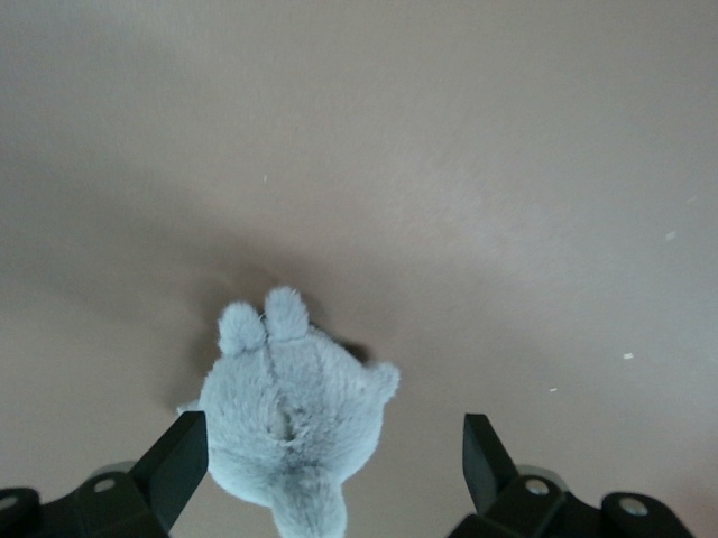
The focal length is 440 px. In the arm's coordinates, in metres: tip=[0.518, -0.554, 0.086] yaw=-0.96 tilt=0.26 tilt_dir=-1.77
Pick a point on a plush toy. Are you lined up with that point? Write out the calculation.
Plush toy: at (293, 406)
Going straight down, the gripper lands at: (327, 398)
Error right in the picture ≈ -0.015 m
Error up in the picture ≈ 0.000 m
Picture right, in the arm's axes = (cos(yaw), sin(yaw)) = (cos(-0.96), sin(-0.96)) = (0.574, -0.819)
Picture up, in the arm's axes = (-sin(yaw), cos(yaw)) = (0.819, 0.574)
Move = error right × picture right + error up × picture up = -0.015 × (0.574, -0.819) + 0.000 × (0.819, 0.574) = (-0.009, 0.012) m
Goal = tip + move = (0.518, -0.554) + (-0.009, 0.012) = (0.509, -0.542) m
Distance to move = √((-0.009)² + 0.012²) = 0.015 m
Lined up (within 0.02 m)? 0.015 < 0.02, so yes
